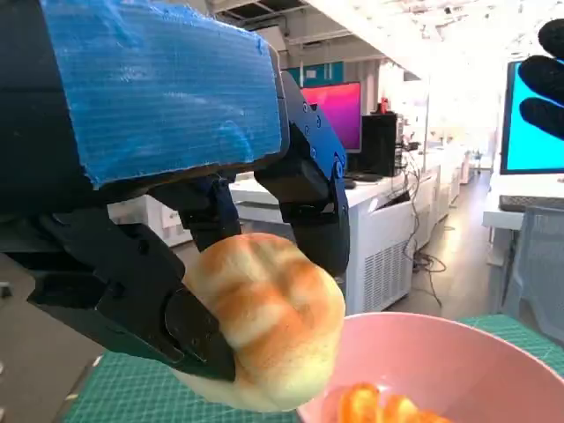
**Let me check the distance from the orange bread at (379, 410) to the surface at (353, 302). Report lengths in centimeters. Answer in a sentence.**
The real-world distance between the orange bread at (379, 410) and the surface at (353, 302) is approximately 132.6 centimeters.

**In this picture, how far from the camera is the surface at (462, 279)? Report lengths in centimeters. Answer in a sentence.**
The z-distance from the camera to the surface at (462, 279) is 224.9 centimeters.

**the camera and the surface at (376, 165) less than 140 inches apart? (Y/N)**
Y

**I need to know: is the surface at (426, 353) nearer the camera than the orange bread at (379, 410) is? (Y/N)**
N

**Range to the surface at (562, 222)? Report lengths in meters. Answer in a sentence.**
Relative to the camera, the surface at (562, 222) sits at a depth of 0.861 meters.

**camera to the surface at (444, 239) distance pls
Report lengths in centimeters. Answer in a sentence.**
Looking through the camera, the surface at (444, 239) is about 318.0 centimeters away.

